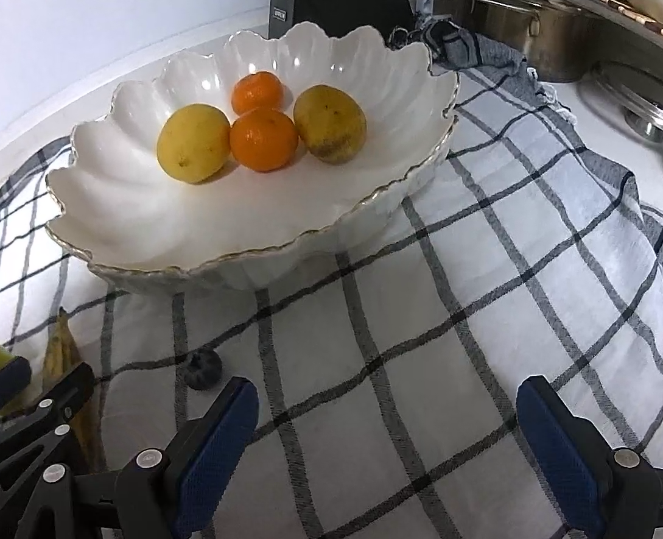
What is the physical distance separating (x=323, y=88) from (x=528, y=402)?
0.821 ft

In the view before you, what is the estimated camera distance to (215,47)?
1.315 ft

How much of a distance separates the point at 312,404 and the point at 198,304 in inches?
3.58

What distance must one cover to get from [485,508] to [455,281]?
0.122 metres

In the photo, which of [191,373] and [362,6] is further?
[362,6]

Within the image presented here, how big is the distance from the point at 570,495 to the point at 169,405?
0.180m

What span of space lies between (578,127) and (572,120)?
0.036 ft

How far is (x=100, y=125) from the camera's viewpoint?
253mm

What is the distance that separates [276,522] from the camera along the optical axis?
0.137 meters

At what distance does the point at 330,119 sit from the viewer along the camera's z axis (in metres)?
0.242

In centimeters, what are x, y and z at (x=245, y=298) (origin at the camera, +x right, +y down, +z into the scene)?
(-4.9, 1.6, 21.0)

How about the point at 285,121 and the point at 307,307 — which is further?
the point at 285,121

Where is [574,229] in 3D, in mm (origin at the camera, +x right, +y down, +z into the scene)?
(159, -27, 211)

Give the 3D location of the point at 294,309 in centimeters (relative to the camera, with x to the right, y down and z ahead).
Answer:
(-2.0, 2.1, 20.2)

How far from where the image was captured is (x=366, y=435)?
0.158 m

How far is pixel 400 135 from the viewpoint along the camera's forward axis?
0.244 meters

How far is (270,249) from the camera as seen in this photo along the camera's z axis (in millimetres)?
141

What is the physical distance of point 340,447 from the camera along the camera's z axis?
0.156 metres

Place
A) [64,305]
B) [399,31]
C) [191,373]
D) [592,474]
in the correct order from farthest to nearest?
[399,31] > [64,305] > [191,373] > [592,474]

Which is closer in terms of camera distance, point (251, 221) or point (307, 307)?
point (307, 307)

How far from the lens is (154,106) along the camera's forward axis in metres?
0.289

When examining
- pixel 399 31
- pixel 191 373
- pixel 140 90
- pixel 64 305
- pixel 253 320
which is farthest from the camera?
pixel 399 31

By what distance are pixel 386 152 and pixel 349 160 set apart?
27mm
